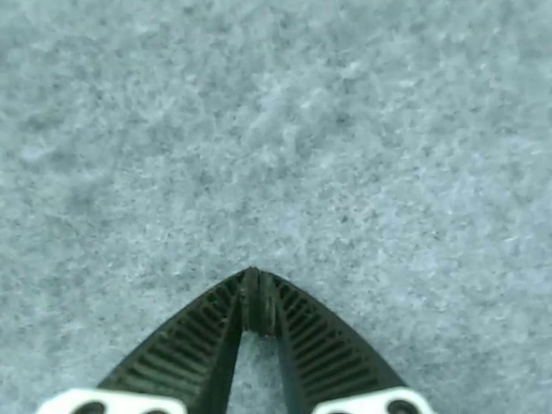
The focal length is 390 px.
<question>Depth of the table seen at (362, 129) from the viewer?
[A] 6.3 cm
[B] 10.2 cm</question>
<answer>B</answer>
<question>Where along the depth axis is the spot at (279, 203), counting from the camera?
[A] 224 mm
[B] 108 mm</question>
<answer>B</answer>
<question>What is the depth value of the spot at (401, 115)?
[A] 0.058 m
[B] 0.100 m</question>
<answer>B</answer>
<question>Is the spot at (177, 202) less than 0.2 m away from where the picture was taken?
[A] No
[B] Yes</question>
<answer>B</answer>
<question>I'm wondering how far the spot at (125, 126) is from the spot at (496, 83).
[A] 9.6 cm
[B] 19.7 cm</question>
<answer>A</answer>
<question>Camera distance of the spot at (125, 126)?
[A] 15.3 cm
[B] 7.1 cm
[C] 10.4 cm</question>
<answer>C</answer>
